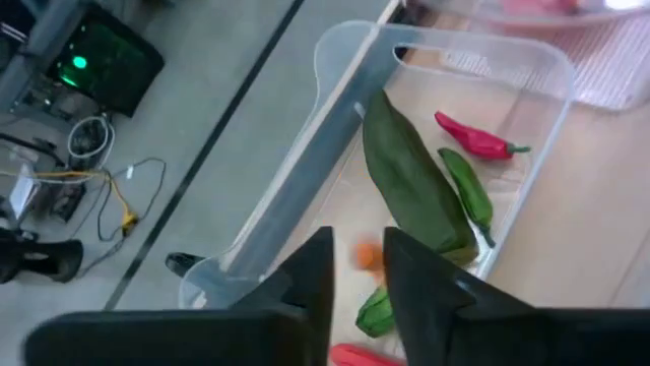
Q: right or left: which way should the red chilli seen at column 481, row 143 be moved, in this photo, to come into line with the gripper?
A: left
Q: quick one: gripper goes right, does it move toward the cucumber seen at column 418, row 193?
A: Yes
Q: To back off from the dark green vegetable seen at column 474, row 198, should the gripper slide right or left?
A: left
